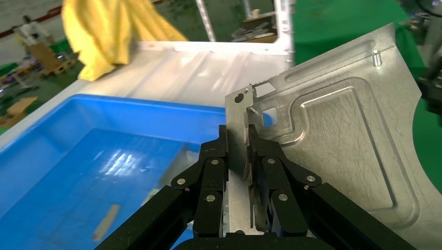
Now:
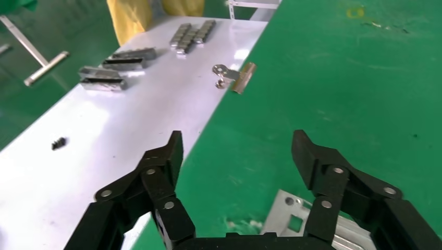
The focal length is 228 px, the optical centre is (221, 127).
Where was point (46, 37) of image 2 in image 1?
hidden
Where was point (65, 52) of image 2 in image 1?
hidden
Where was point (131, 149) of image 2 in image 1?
out of view
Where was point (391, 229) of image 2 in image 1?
on the gripper
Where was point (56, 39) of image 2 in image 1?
hidden
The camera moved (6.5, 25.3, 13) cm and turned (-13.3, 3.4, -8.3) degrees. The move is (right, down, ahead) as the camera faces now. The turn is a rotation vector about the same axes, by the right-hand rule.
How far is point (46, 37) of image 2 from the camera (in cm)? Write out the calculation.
Same point in image 1: hidden, so can't triangulate
Depth by eye ≈ 256.9 cm
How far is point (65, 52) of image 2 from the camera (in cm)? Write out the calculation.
Same point in image 1: hidden, so can't triangulate
Depth by eye ≈ 229.9 cm
